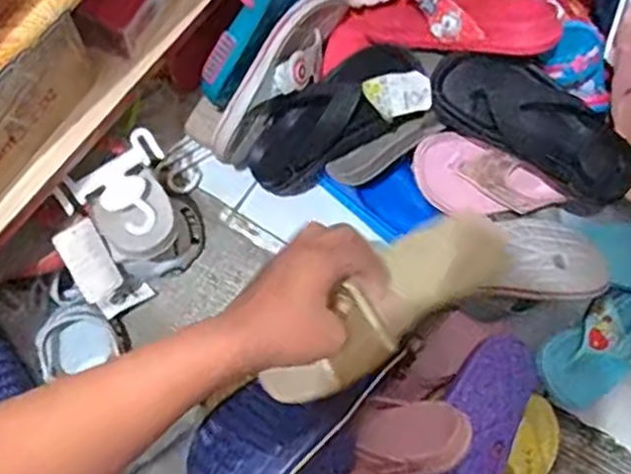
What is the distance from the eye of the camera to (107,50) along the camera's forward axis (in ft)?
1.96

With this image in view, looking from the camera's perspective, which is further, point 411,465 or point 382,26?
point 382,26

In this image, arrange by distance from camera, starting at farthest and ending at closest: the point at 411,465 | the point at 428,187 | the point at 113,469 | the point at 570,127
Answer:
the point at 428,187 > the point at 570,127 > the point at 411,465 > the point at 113,469

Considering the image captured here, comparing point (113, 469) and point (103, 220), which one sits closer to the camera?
point (113, 469)

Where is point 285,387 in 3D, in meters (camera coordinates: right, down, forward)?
(-0.024, 0.123, 0.554)

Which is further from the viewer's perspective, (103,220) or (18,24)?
(103,220)

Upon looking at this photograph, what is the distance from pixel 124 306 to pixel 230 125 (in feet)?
0.77

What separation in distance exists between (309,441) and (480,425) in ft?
0.57

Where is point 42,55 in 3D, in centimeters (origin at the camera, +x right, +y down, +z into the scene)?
(-21.8, -14.5, 53.2)

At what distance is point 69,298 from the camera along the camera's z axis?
735mm

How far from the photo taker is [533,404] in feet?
2.25

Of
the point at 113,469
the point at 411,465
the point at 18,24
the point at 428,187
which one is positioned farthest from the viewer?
the point at 428,187

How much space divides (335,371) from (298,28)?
35.9 centimetres

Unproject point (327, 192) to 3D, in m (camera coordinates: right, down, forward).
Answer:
(0.014, -0.054, 0.829)

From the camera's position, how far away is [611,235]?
737mm

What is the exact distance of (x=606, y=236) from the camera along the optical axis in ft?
2.42

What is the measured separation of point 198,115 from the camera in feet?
2.59

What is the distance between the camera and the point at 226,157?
73.5cm

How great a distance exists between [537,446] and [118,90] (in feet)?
1.71

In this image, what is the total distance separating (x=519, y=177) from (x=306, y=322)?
0.35 m

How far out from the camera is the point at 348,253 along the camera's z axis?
52.7 cm

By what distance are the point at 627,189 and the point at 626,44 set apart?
140mm

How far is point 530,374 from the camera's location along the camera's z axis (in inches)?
25.67
